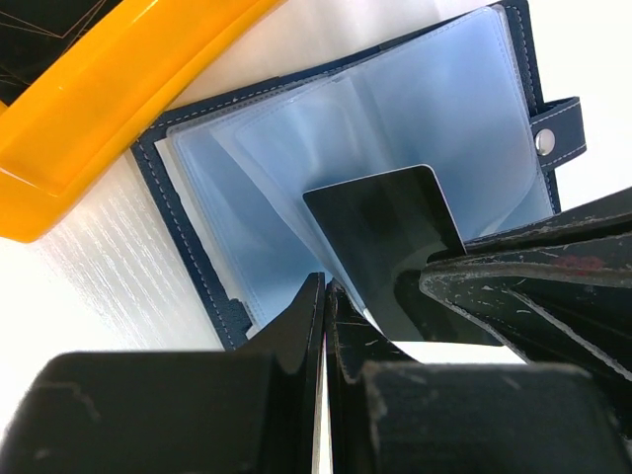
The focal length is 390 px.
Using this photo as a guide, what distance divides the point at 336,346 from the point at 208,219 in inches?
3.23

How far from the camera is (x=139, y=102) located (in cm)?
10.4

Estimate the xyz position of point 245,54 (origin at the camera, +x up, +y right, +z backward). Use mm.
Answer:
(68, -28, -142)

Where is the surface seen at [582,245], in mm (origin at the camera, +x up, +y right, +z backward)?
(-2, 66, -97)

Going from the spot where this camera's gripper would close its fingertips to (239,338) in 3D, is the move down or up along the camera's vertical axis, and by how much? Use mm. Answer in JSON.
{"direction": "down", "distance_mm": 21}

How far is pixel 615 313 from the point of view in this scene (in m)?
0.10

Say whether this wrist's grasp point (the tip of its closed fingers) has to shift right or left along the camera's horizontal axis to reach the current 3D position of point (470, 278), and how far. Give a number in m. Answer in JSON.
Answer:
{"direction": "right", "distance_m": 0.047}

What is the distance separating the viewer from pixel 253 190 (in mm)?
147

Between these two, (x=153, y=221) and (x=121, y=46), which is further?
(x=153, y=221)

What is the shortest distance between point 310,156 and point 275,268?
0.05 m

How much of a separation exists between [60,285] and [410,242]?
0.12 metres

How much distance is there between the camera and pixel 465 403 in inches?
1.23

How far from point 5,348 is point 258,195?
0.327 feet

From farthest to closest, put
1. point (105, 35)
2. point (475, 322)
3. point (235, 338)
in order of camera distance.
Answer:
point (235, 338), point (475, 322), point (105, 35)

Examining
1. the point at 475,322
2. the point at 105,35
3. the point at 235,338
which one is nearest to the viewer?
the point at 105,35

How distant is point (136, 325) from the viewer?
0.14 metres

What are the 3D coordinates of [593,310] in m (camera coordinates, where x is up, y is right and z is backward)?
(-0.019, 0.073, -0.102)

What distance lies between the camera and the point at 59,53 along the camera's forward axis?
114 mm

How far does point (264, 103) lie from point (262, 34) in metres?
0.03

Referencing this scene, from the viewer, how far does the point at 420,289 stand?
14.5 centimetres

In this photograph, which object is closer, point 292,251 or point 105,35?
point 105,35

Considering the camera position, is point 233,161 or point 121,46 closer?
point 121,46

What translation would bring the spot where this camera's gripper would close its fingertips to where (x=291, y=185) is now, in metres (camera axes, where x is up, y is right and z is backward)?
(0.040, -0.012, -0.002)

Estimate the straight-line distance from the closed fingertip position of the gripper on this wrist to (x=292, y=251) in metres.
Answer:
0.02

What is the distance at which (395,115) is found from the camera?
16.0cm

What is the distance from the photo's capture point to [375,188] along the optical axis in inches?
5.11

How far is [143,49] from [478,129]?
0.13 meters
